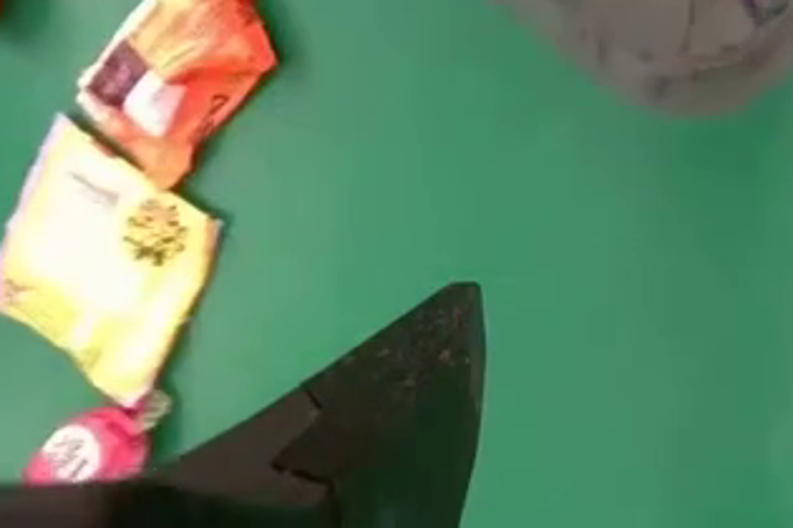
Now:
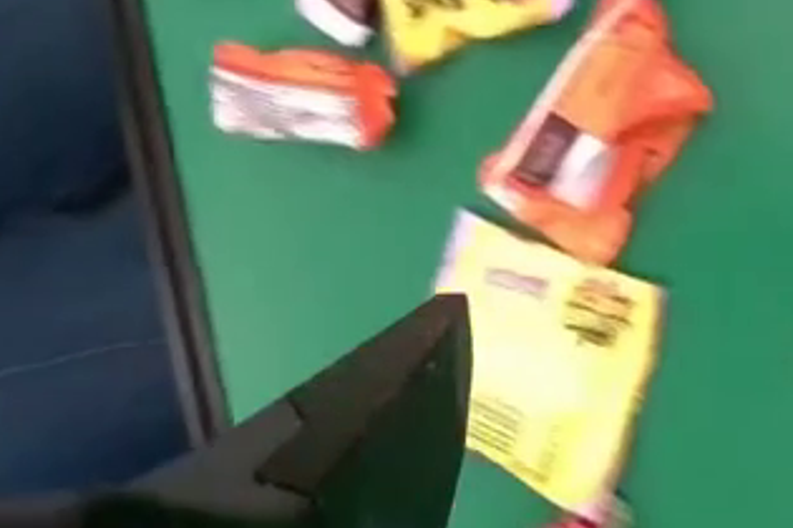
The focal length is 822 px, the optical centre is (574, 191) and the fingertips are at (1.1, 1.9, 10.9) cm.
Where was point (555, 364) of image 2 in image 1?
[112, 271]
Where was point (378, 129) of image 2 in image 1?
out of view
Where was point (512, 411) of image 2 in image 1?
[65, 303]
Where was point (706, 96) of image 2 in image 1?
[268, 56]
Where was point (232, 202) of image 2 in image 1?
out of view
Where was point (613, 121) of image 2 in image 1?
[178, 64]
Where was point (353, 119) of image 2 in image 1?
out of view
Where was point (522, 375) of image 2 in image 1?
[82, 275]
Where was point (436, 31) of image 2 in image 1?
out of view
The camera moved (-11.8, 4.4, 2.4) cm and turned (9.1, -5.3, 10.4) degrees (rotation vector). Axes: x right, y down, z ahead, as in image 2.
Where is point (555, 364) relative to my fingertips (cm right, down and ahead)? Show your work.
Match in image 1: (112, 271)
Lens distortion: small
Without the rotation = (112, 271) rotated by (-9.1, 5.3, -10.4) degrees = (226, 474)
Shift in x = 226 - 555 = -329 px
Pixels from centre = 226 - 574 = -348 px
Depth = (focal length · move right - pixels from centre · move ahead) / shift = (822 · (-11.8) - (-348) · 2.4) / (-329) = (-9699.6 - (-835.2)) / (-329) = -8864.4 / (-329) = 26.9 cm
Right of the camera = (x - centre x) · depth / focal length = (555 - 574) · 26.9 / 822 = -0.6 cm
Down from the camera = (y - centre y) · depth / focal length = (364 - 191) · 26.9 / 822 = 5.7 cm
From the fingertips = (right, down, depth) - fingertips = (-0.6, 5.7, 26.9) - (1.1, 1.9, 10.9) = (-1.7, 3.8, 16.0) cm
Between the fingers? no
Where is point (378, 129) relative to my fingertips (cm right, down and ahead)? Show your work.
Match in image 1: out of view, so can't triangulate
Depth ≈ 27.4 cm
Right of the camera = (x - centre x) · depth / focal length = (378 - 574) · 27.4 / 822 = -6.5 cm
Down from the camera = (y - centre y) · depth / focal length = (129 - 191) · 27.4 / 822 = -2.1 cm
From the fingertips = (right, down, depth) - fingertips = (-6.5, -2.1, 27.4) - (1.1, 1.9, 10.9) = (-7.6, -4.0, 16.5) cm
Between the fingers? no
